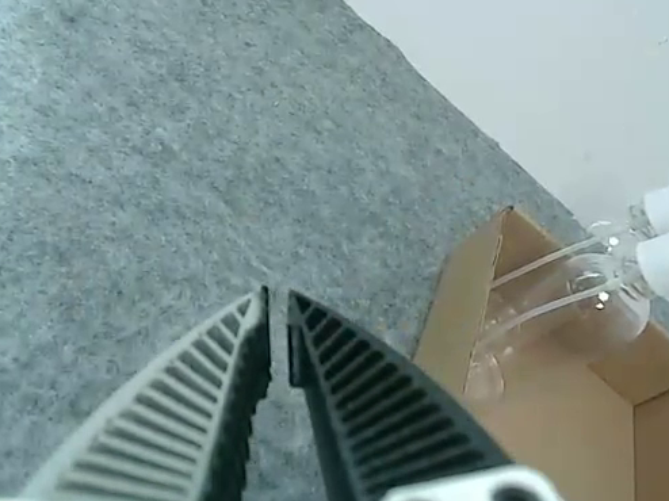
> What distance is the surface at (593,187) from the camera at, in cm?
Around 47 cm.
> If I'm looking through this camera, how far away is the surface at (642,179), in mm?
Around 449 mm.
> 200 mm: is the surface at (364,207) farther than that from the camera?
Yep.
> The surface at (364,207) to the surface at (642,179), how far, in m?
Around 0.26 m.
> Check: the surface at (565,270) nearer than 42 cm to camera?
Yep.
